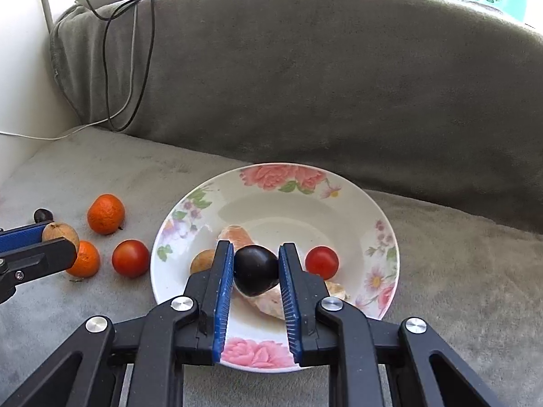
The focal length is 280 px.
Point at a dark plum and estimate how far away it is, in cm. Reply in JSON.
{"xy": [256, 270], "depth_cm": 11.5}
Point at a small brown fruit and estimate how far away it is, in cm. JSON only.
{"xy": [202, 261], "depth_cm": 18.3}
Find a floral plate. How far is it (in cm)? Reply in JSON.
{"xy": [278, 184], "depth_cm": 25.3}
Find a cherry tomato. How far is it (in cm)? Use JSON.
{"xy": [321, 262], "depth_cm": 18.8}
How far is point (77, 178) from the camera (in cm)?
32.0
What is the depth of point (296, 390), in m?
0.14
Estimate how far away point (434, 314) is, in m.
0.16
